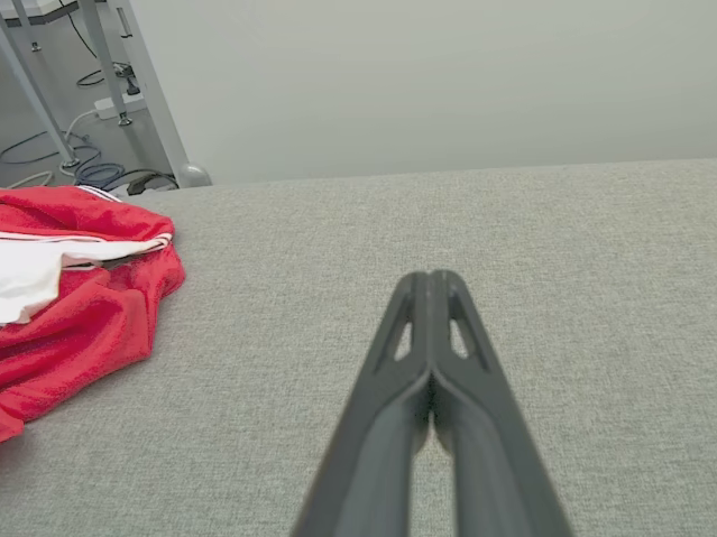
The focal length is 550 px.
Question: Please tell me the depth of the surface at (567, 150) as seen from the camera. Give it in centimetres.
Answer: Approx. 65.9 cm.

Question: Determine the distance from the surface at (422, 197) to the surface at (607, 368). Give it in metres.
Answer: Approx. 0.207 m.

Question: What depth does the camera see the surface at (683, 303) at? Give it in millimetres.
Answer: Approx. 287 mm.

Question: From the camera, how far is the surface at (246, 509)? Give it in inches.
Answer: Approx. 9.6 in.

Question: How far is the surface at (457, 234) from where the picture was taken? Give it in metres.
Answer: Approx. 0.370 m.

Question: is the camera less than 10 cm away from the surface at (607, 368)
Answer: No.

